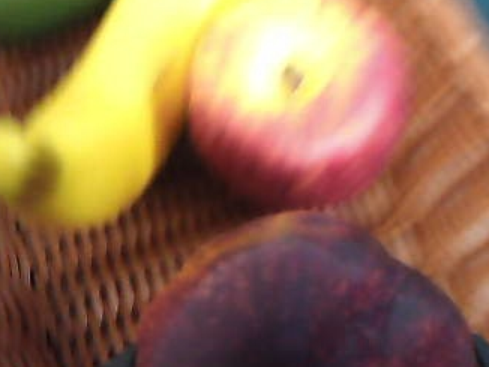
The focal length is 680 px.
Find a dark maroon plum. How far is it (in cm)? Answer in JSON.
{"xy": [308, 366], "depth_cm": 9.1}
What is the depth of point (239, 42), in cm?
20.2
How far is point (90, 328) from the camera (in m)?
0.228
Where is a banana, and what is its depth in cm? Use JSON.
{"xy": [68, 165], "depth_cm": 17.8}
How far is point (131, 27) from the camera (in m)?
0.222
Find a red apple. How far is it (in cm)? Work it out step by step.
Location: (299, 74)
Endpoints: (228, 185), (368, 7)
Size in the image = √((368 − 228)² + (185 − 7)²) = 226 px
Real size ≈ 7.0 cm
Distance = focal length × real size ÷ size in the image = 680 × 7.0 ÷ 226 = 21.1 cm
